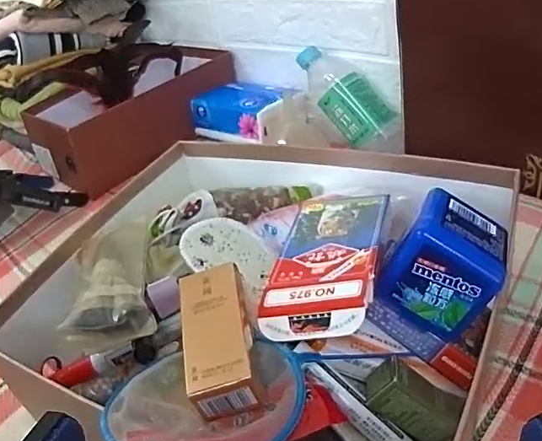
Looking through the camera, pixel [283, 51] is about 69.0cm away.
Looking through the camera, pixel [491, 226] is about 26.6cm away.
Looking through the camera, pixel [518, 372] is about 32.9cm away.
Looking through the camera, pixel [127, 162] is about 68.3cm away.
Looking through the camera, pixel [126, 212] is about 42.1cm away.
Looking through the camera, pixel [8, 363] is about 28.1cm away.
